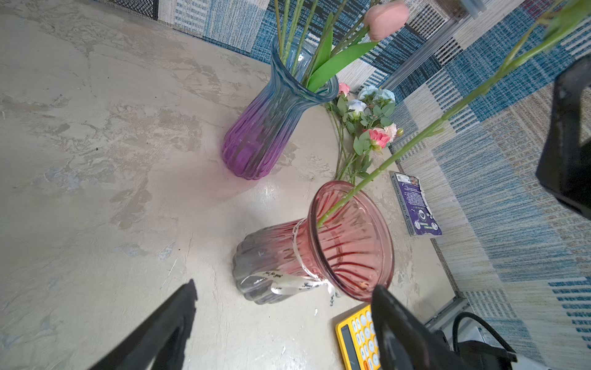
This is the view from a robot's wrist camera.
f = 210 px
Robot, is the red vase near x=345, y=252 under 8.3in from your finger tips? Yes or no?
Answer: Yes
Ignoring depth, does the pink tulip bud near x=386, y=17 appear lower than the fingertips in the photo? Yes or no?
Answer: No
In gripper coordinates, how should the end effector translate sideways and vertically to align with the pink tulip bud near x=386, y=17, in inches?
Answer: Right: 4.6in and up: 5.3in
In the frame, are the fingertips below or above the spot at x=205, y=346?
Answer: Above
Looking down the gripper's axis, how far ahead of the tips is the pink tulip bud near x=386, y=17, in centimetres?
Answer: 21.4cm
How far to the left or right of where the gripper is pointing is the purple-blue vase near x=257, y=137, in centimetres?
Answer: Left: 3.8cm
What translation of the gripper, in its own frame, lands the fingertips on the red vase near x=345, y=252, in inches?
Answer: Right: 2.7in, down: 3.2in and forward: 4.2in
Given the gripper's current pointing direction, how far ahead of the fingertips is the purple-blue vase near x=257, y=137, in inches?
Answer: 10.1in
